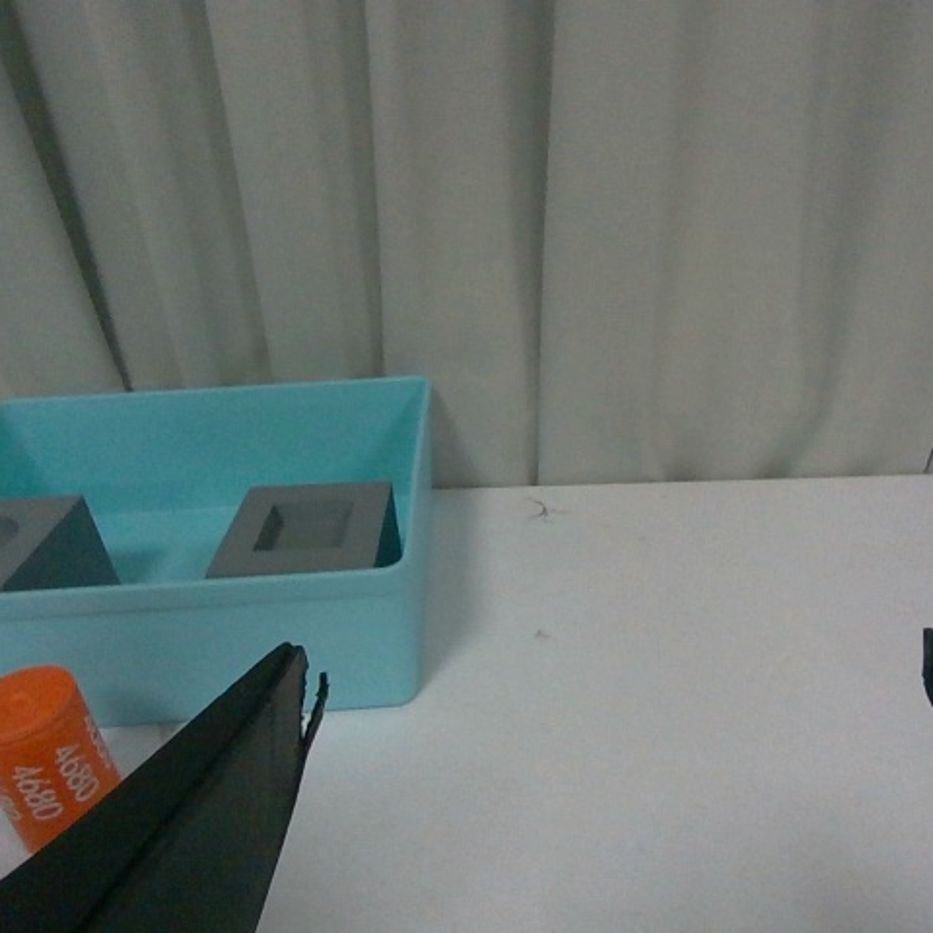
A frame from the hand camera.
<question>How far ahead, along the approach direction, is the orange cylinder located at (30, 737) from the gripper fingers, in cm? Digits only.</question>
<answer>14.4</answer>
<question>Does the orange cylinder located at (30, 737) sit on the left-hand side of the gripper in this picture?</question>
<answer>yes</answer>
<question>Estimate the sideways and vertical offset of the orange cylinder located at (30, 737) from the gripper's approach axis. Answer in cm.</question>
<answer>left 21.4, then down 18.3</answer>
